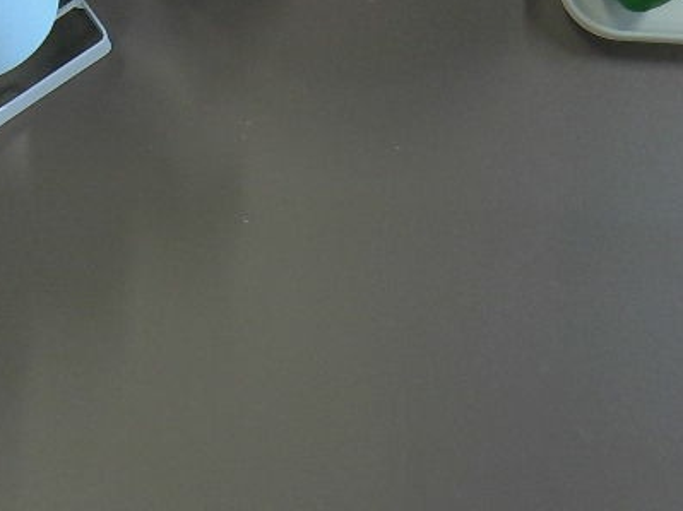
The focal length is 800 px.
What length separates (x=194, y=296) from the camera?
0.402m

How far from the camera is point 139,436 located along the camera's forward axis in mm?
388

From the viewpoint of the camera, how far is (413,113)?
0.430m

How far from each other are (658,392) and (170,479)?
253 mm

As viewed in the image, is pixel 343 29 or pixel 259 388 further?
pixel 343 29

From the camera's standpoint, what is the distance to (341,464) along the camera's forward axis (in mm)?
399

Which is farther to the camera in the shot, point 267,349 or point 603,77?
point 603,77

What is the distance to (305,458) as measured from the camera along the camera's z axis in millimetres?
397

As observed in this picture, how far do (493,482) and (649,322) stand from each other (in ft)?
0.384

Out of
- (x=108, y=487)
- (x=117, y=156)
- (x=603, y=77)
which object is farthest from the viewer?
(x=603, y=77)

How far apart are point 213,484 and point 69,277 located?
0.420ft

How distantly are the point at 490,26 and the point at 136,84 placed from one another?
0.191 metres

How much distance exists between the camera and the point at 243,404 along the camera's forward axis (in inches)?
15.64

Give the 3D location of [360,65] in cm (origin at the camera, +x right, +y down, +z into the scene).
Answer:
(0.9, -10.0, 43.0)

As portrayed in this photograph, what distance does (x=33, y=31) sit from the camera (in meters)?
0.314

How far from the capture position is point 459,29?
440mm

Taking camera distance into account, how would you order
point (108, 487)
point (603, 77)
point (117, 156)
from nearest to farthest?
point (108, 487)
point (117, 156)
point (603, 77)

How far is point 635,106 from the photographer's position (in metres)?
0.446

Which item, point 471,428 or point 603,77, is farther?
point 603,77

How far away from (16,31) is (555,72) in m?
0.276

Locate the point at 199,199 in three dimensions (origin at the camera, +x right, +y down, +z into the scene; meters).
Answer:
(-0.074, -0.029, 0.410)

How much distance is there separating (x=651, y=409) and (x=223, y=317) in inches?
8.84

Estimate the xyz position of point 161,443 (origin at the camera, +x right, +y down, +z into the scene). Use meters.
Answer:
(-0.090, 0.095, 0.389)
